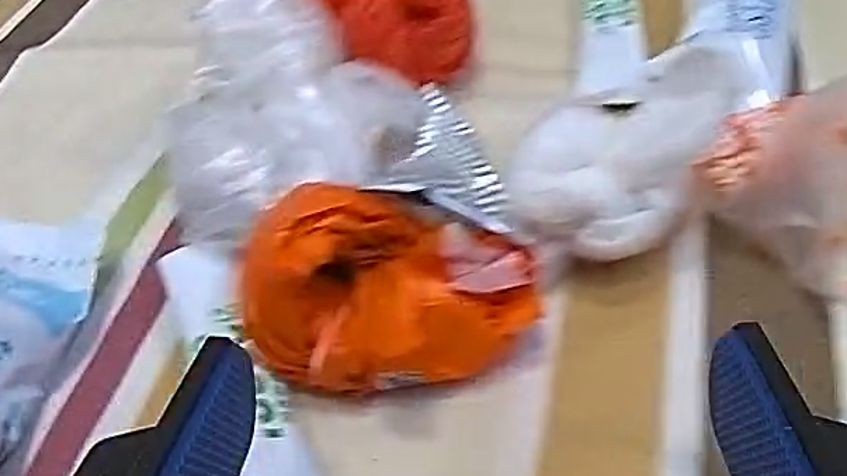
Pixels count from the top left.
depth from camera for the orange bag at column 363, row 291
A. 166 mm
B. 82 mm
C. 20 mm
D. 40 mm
A.
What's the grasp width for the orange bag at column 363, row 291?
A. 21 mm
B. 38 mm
B.
